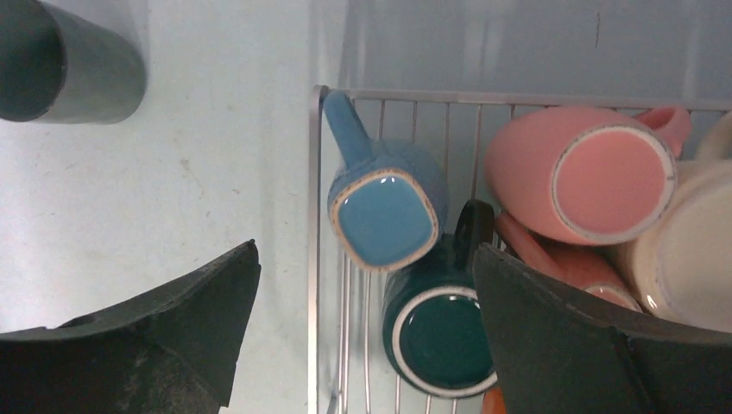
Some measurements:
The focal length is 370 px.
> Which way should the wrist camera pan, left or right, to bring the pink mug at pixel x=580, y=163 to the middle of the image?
Right
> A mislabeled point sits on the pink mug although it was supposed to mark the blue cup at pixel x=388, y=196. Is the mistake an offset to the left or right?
Right
